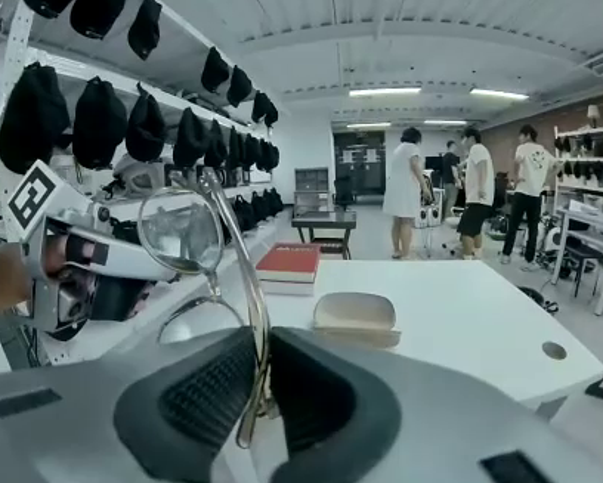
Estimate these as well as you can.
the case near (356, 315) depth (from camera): 0.49 m.
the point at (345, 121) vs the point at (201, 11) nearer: The point at (201, 11).
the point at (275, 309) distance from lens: 0.55 m.
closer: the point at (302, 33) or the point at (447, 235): The point at (302, 33).
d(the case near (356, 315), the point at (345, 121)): 5.04 m.
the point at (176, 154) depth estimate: 0.76 m.
